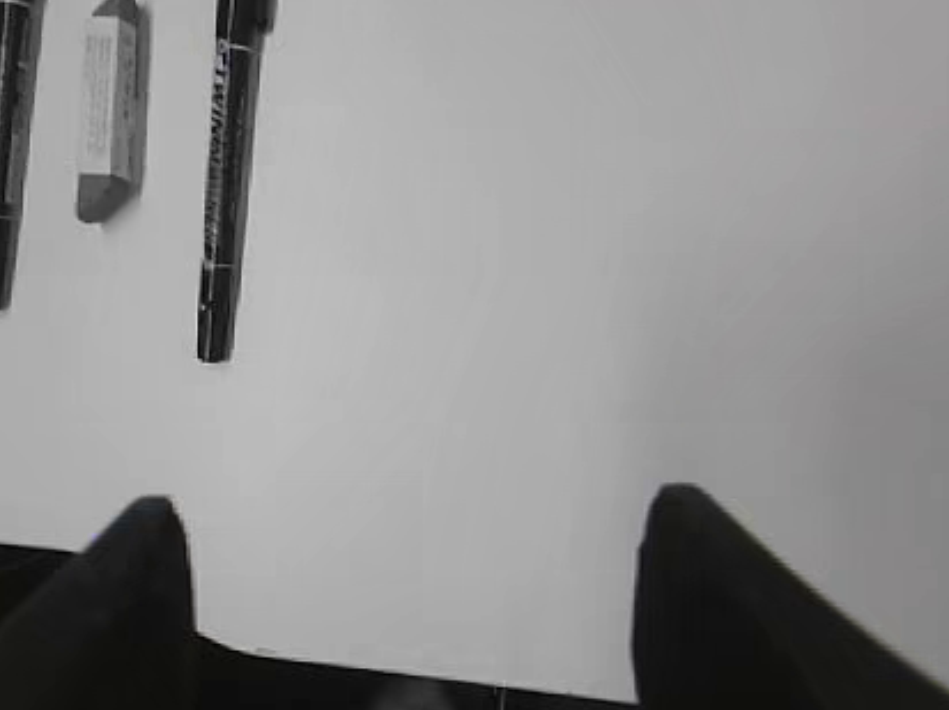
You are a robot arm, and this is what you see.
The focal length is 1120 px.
Q: To drag the eraser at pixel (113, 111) toward the centre of the photo, which way should it be pulled, right or left?
A: Right.
Q: Ignoring the half of the frame that the eraser is in, which half remains to look at, right or left?
A: Right.
